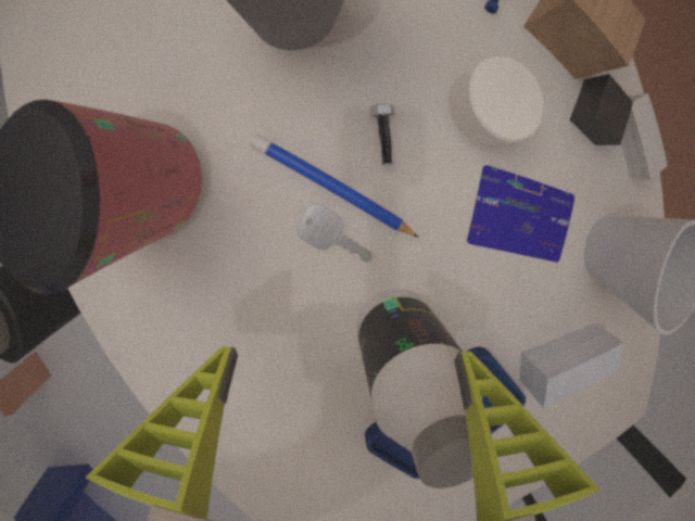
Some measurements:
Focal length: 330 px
Measured from the camera, the bottle near (416,384) is 12.6 centimetres away.
In this image, the depth of the point at (680,379) is roughly 121.5 centimetres.
Along the camera's viewing axis, the key near (328,232) is 19.8 centimetres out.
When the block near (569,364) and the point at (557,434) are compared by distance to the camera, the closer is the block near (569,364).
